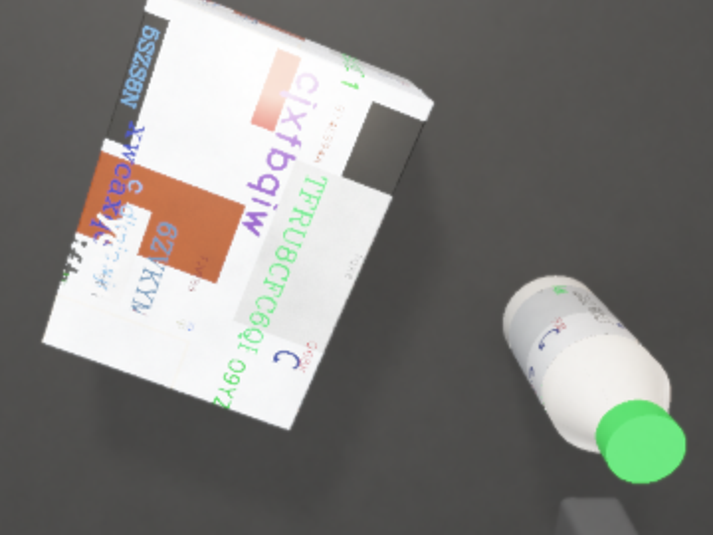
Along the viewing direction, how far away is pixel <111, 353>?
0.361 metres
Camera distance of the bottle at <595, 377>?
0.359 metres
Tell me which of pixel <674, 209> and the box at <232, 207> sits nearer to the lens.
The box at <232, 207>
